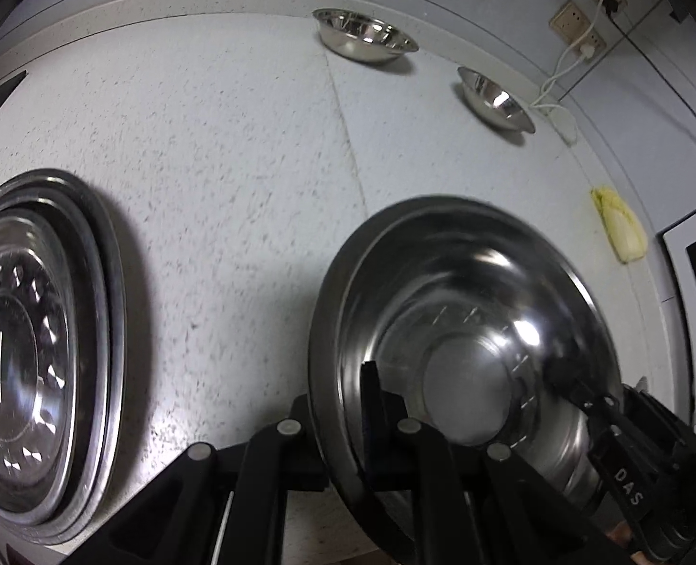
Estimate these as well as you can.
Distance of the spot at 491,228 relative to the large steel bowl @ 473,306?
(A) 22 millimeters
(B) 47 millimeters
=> B
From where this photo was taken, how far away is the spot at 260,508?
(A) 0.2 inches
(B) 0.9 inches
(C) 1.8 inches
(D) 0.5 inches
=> C
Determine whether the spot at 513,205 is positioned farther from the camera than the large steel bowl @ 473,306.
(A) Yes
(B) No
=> A
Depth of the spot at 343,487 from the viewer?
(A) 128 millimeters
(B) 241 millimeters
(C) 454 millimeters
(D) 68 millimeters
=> D
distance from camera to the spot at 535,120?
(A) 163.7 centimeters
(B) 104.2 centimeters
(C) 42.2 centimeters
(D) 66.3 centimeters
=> C
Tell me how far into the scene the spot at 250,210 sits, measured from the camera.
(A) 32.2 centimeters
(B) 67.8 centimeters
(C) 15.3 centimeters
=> C
